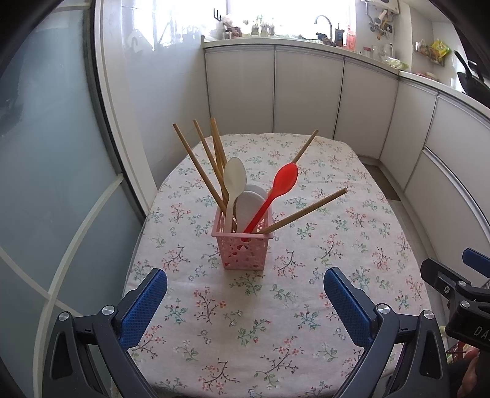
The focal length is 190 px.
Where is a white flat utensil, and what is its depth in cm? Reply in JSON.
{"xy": [250, 205], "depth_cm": 26.0}
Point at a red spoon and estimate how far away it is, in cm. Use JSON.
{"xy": [277, 190], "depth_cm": 24.0}
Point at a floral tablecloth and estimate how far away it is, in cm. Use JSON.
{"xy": [275, 306], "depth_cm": 26.5}
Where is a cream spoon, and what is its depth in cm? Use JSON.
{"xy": [234, 181], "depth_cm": 25.2}
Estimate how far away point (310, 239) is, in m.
0.353
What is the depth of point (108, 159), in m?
0.272
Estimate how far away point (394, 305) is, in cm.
23.6
